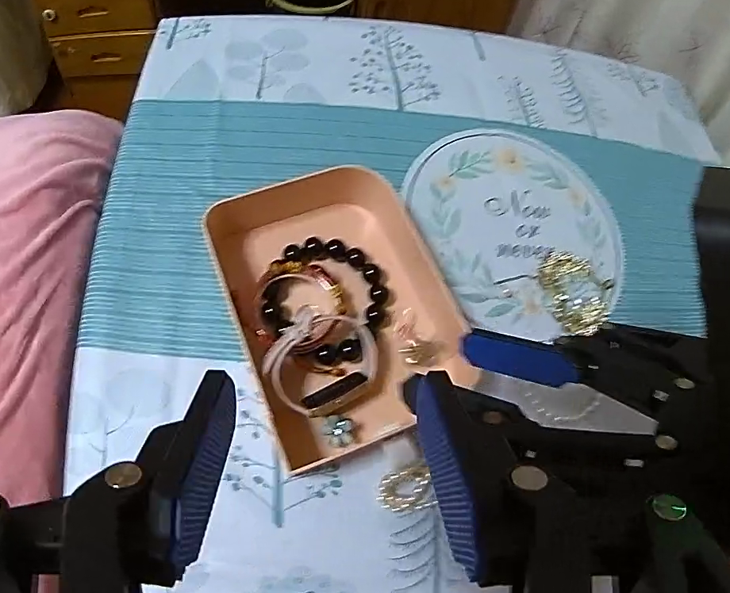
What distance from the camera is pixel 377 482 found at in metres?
0.297

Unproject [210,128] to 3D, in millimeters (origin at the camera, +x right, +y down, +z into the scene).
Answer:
(-130, -143, 382)

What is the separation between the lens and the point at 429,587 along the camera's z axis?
0.899 feet

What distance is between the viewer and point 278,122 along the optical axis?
39.3cm

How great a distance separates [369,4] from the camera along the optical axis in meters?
0.969

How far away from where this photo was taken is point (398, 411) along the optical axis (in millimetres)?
314

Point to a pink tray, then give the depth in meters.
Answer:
(235,215), 0.323 meters

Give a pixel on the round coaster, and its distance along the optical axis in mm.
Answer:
[481,169], 403 mm

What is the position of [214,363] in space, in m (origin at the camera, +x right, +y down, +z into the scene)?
(-0.099, 0.045, 0.311)

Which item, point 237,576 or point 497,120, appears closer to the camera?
point 237,576

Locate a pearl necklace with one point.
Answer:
(405, 490)

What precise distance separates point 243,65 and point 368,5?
71.9 centimetres

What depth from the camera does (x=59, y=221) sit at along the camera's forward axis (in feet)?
1.599

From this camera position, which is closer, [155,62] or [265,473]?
[265,473]

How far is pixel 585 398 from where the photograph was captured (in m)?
0.337

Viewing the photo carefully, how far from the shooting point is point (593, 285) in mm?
376

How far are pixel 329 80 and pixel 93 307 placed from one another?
0.944 feet

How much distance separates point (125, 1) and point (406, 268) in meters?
1.045

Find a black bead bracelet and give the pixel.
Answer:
(370, 270)

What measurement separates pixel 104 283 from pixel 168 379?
0.288ft

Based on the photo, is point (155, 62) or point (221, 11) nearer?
point (155, 62)

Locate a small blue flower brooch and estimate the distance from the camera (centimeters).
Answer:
(339, 432), 29.7 centimeters
